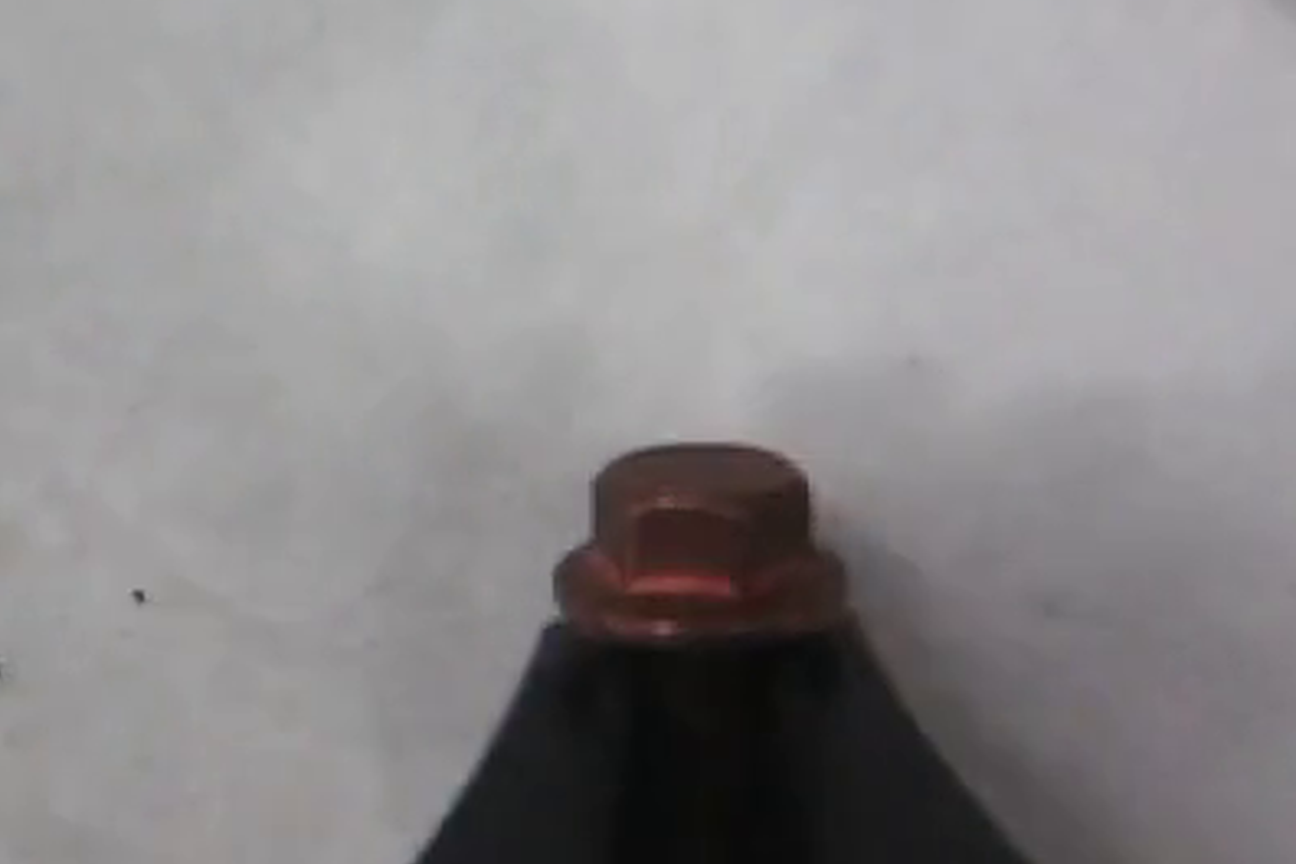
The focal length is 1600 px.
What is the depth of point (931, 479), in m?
0.123
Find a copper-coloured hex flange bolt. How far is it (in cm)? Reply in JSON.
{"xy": [702, 551], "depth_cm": 10.1}
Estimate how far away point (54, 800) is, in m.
0.128
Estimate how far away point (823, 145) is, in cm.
12.3
